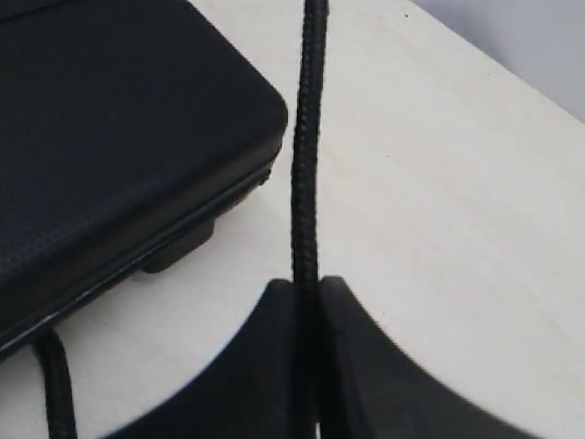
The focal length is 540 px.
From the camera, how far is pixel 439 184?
11.64 inches

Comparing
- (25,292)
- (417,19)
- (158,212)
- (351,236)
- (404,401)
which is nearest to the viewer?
(404,401)

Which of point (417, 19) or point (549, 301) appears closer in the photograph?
point (549, 301)

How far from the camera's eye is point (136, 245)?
148 millimetres

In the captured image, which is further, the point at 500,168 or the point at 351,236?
the point at 500,168

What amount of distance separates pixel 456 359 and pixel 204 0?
23.0cm

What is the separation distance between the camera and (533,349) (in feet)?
0.853

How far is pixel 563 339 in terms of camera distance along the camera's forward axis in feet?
0.889

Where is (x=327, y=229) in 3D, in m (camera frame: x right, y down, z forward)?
(0.016, 0.005, 0.250)

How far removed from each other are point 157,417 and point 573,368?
0.830 feet

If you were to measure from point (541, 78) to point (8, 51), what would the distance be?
1.167ft

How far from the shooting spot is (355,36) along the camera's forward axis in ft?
1.109

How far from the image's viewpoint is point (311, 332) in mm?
110

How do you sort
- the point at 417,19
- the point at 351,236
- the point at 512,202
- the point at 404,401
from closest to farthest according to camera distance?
the point at 404,401
the point at 351,236
the point at 512,202
the point at 417,19

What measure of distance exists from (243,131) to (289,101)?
0.124 m

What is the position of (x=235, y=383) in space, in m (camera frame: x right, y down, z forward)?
(-0.008, 0.022, 0.075)

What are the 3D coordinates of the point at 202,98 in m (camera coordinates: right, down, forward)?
(-0.029, -0.038, 0.169)

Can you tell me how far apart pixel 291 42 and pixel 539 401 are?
22.4 cm

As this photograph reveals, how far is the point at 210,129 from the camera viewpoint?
16.5 cm

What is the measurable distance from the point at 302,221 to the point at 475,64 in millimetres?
304

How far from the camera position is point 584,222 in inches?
12.82

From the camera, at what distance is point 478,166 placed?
31.6cm

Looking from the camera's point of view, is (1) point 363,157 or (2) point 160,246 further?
(1) point 363,157
